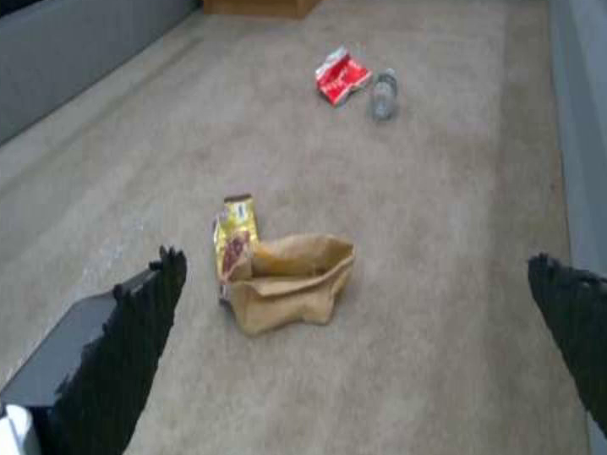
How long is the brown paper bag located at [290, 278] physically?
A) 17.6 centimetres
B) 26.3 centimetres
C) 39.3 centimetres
A) 17.6 centimetres
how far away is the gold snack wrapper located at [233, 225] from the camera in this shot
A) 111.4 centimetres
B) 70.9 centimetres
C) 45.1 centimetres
B) 70.9 centimetres
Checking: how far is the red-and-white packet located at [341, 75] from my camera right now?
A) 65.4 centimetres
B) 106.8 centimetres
B) 106.8 centimetres
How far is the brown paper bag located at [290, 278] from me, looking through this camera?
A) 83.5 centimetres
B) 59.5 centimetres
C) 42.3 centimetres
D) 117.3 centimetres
B) 59.5 centimetres
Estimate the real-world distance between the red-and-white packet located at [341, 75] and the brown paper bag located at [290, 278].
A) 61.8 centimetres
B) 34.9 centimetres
A) 61.8 centimetres
